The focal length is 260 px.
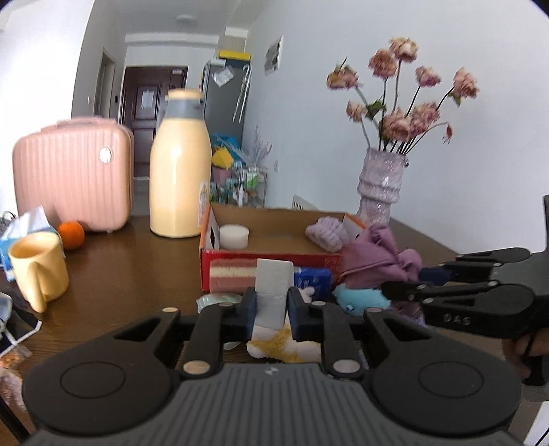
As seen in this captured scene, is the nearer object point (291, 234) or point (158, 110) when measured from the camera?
point (291, 234)

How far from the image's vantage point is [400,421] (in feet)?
0.119

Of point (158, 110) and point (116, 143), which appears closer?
point (116, 143)

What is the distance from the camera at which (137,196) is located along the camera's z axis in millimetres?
3305

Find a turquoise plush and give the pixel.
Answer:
(360, 297)

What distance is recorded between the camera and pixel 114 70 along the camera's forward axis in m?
2.874

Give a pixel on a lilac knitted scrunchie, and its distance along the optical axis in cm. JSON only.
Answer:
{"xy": [327, 235], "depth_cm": 53.2}

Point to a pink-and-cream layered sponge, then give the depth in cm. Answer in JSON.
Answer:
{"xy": [233, 278], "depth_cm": 27.4}

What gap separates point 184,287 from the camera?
14.55 inches

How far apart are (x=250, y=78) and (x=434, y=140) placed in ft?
8.614

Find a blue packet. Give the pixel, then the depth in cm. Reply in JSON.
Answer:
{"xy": [314, 281], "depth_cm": 35.2}

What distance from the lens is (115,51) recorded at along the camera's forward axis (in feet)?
8.769

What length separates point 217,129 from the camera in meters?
2.925

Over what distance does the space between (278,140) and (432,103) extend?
5.115 feet

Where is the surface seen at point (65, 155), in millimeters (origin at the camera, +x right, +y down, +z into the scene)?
(-426, -149, 379)

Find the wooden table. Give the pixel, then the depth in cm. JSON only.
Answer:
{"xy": [130, 271], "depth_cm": 38.2}

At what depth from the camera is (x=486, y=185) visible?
54.8 centimetres

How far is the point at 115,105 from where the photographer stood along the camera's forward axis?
3.386m

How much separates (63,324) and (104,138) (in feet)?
1.184

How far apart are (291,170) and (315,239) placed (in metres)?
1.306

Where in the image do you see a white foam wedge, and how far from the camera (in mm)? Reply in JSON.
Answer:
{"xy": [273, 292], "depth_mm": 134}

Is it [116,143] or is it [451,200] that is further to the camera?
[451,200]

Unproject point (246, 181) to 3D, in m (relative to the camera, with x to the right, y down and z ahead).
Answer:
(-0.232, -0.402, 2.155)
